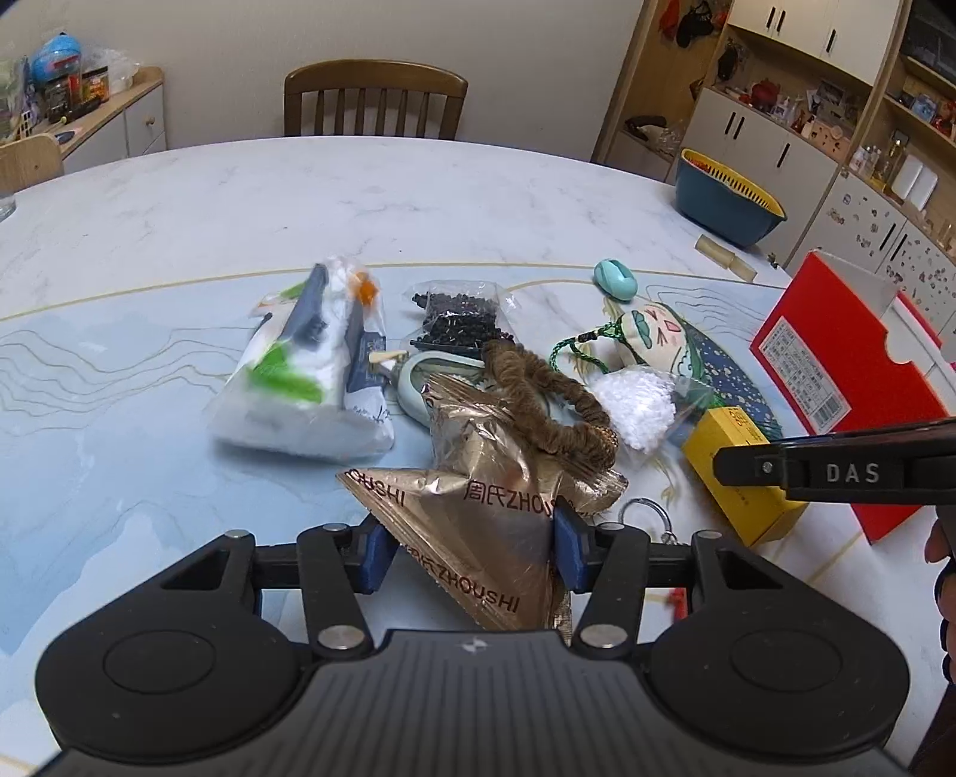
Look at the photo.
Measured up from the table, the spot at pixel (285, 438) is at 1.0 in.
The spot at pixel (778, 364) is 0.6 in above the table.
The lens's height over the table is 6.8 in.
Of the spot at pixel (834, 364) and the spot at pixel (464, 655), the spot at pixel (834, 364) is lower.
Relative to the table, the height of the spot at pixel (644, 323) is 1.6 in.
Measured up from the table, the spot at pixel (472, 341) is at 0.7 in.
